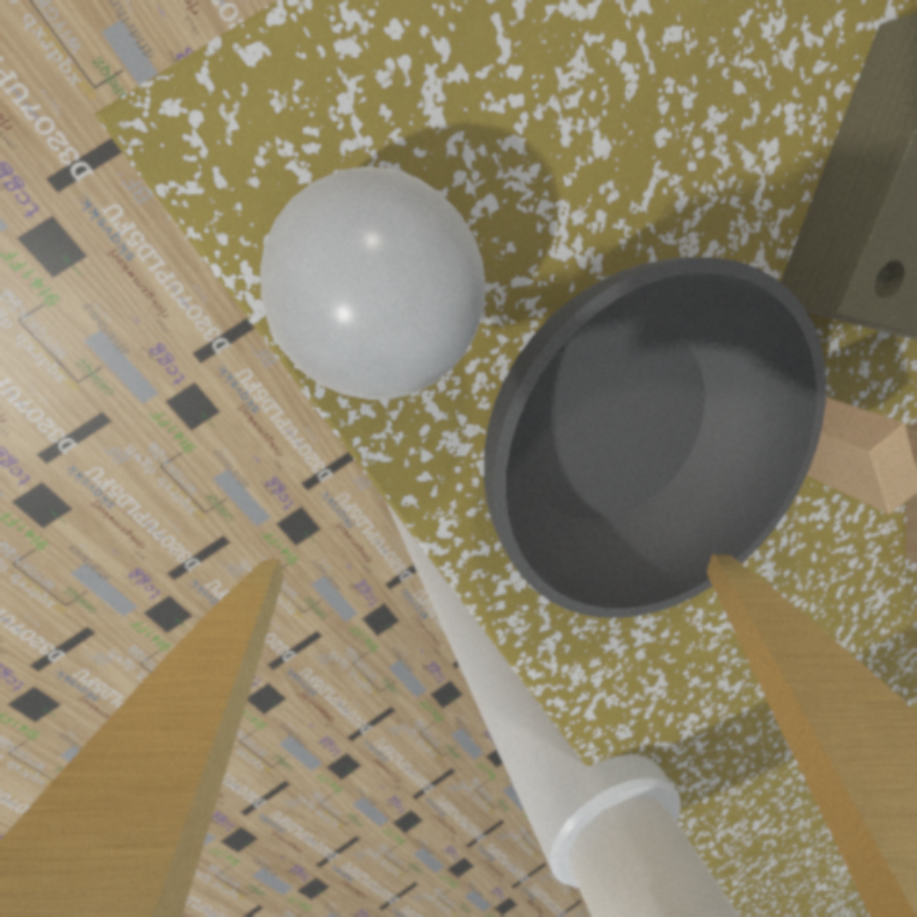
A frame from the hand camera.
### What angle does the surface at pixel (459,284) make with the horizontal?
35 deg

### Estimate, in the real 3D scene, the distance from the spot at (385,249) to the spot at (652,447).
16.8 cm

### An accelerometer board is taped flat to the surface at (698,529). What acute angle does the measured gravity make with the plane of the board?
30 deg

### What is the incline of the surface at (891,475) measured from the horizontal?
0 deg

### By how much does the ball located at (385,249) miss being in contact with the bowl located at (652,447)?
2.0 cm

